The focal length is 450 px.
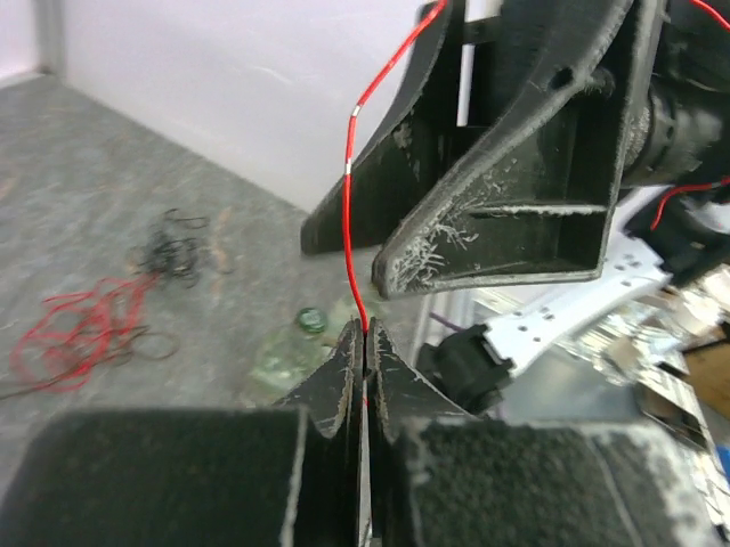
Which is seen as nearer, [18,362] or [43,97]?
[18,362]

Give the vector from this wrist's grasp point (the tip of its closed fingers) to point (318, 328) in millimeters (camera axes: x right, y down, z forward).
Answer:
(-43, 26, 230)

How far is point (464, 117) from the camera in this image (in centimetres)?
20.0

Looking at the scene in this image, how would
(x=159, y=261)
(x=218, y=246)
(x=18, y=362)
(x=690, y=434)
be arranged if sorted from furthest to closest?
(x=690, y=434)
(x=218, y=246)
(x=159, y=261)
(x=18, y=362)

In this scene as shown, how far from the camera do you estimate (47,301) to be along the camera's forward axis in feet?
1.533

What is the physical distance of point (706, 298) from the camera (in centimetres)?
69.1

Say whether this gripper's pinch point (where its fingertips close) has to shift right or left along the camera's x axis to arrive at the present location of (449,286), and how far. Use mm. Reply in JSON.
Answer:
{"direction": "right", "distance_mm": 26}

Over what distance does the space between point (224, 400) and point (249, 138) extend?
1.484 ft

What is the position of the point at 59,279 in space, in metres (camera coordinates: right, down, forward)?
(-0.345, 0.006, 0.489)

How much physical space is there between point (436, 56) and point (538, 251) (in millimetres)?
87

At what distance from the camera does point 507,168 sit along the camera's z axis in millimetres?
137

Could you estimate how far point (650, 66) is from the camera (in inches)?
5.50

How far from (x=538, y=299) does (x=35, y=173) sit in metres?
0.641

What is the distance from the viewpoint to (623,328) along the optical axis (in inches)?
31.06

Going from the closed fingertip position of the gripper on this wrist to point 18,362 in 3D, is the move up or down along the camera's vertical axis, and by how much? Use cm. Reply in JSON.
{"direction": "down", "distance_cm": 6.4}

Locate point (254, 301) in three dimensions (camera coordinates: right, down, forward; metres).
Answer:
(-0.152, 0.035, 0.582)

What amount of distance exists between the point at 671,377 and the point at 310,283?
29.49 inches

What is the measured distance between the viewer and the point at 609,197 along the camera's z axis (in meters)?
0.142

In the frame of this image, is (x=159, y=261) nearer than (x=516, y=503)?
No

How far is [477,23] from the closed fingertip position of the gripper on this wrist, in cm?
13.8

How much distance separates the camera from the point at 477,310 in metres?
0.769

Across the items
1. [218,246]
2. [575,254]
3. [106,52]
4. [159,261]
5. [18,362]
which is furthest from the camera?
[106,52]

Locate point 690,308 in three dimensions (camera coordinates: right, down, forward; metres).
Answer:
(0.485, 0.051, 0.674)

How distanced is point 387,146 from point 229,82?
2.044 feet

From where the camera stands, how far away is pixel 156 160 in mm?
681

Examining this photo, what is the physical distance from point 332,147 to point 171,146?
26.0 centimetres
